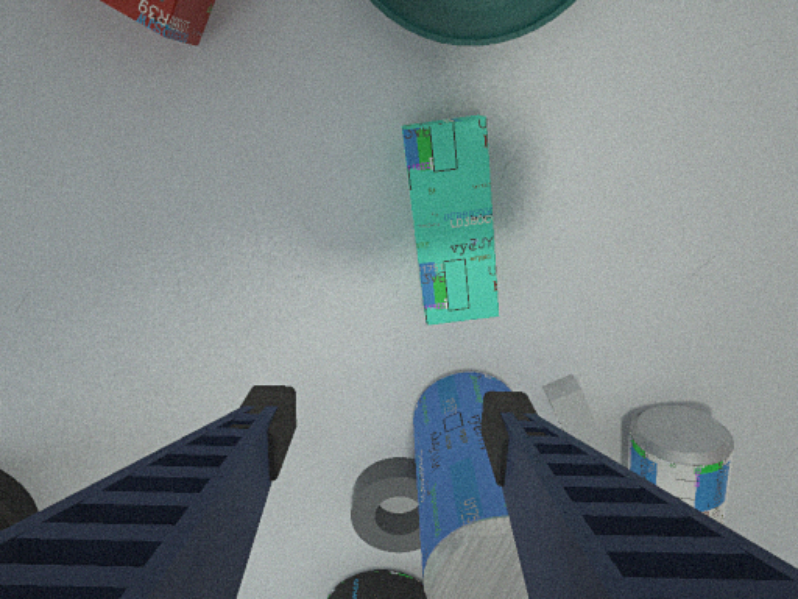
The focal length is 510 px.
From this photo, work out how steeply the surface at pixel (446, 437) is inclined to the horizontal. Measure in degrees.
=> 90 degrees.
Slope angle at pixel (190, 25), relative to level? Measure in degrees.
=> 90 degrees.
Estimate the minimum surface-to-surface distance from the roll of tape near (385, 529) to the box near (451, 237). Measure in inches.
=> 4.2 inches.
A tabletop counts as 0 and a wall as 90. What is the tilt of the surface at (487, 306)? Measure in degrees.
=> 0 degrees.
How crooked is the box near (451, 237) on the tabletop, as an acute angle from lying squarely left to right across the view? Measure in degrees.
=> 83 degrees.
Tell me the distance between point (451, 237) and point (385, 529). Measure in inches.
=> 7.9 inches.
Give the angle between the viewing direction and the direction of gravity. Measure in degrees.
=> 22 degrees.
